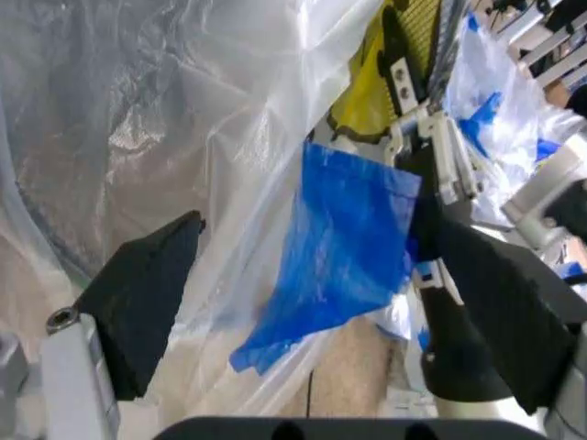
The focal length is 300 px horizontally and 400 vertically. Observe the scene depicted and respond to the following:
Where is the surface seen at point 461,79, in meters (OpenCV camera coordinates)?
(0.420, -0.263, 0.721)

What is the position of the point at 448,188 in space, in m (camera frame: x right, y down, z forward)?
(0.090, -0.014, 0.168)

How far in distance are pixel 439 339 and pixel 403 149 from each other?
92mm

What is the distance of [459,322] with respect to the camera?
0.179 metres

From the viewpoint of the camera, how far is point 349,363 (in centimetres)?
67.2

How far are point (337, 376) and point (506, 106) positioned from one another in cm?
61.4

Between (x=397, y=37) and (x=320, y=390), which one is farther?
(x=320, y=390)

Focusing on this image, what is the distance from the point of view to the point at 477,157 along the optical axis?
69.0 cm

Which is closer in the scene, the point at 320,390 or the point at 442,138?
the point at 442,138

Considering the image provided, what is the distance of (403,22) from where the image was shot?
198 mm

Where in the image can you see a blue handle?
[344, 242]

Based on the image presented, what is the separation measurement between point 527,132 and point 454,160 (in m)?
0.705

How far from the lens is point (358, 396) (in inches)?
25.79

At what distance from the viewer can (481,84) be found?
0.707 m

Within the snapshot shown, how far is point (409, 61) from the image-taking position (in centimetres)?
19.5

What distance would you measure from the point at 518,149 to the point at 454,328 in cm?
69.1

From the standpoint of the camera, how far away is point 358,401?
651mm
